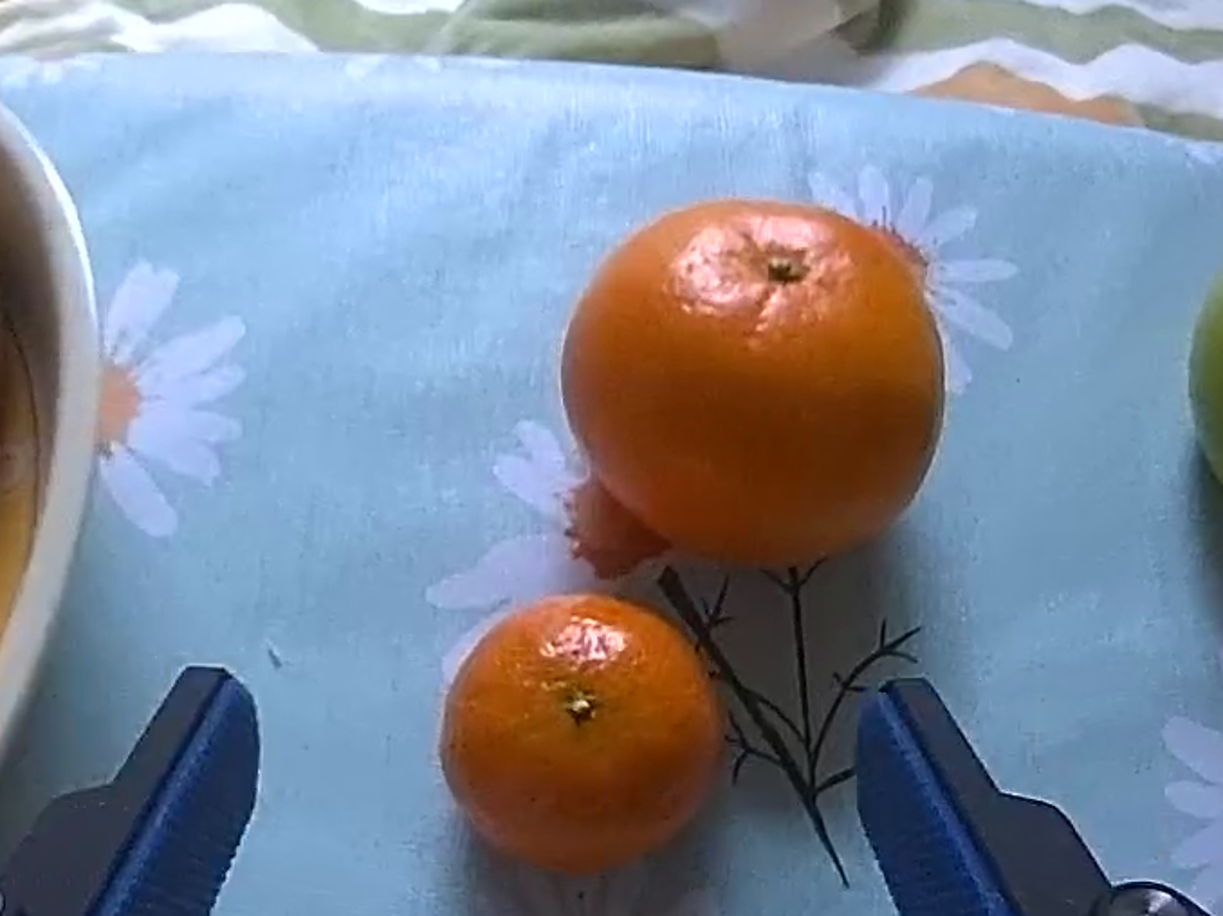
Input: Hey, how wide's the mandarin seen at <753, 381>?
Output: 55 millimetres.
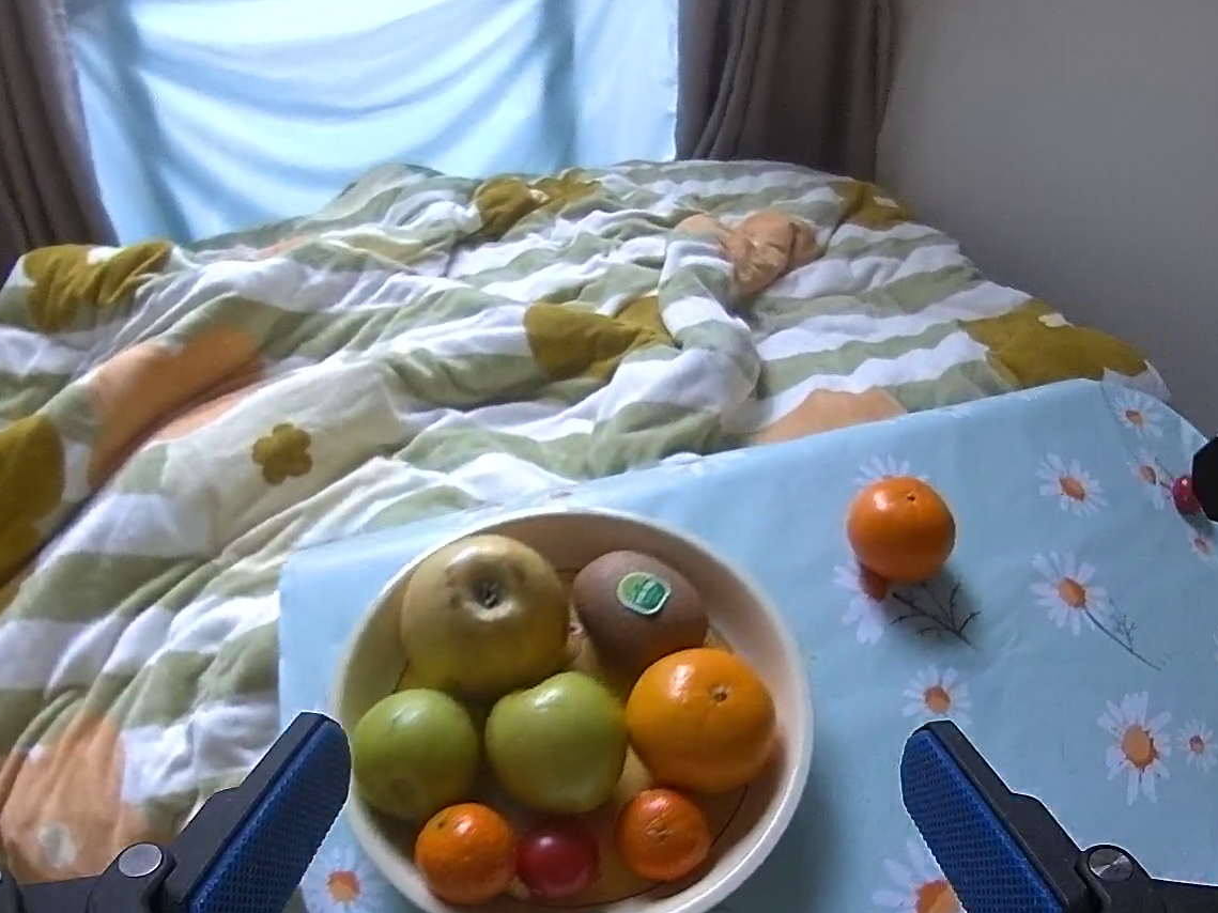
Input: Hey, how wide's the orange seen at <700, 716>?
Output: 56 millimetres.
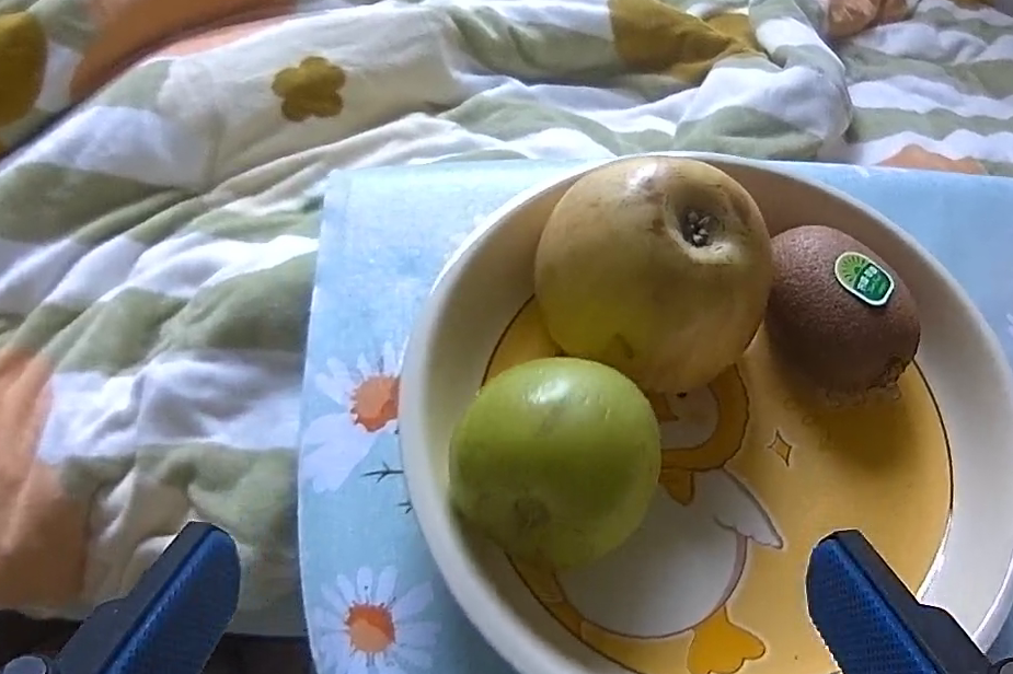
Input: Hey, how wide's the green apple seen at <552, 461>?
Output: 50 millimetres.
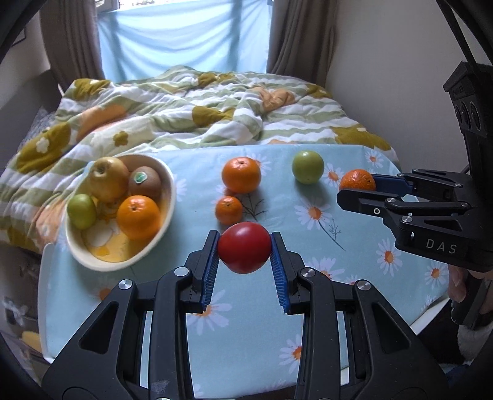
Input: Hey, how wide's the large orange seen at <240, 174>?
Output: 55 millimetres.
